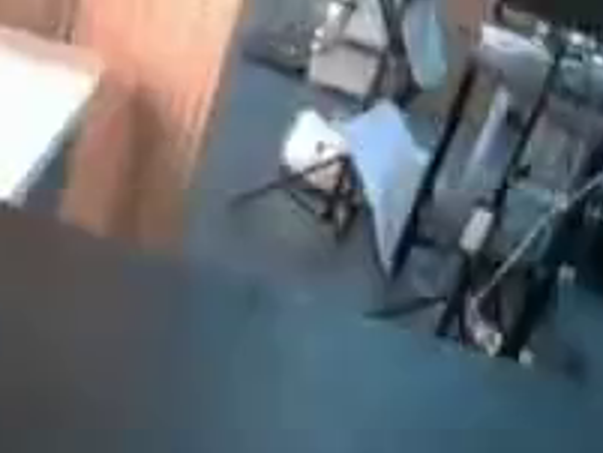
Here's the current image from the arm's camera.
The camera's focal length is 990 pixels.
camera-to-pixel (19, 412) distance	401 mm
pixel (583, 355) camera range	3355 mm
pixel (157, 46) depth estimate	1120 mm
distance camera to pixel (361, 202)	3684 mm
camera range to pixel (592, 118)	2423 mm
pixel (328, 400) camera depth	513 mm
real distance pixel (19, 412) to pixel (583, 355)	3136 mm
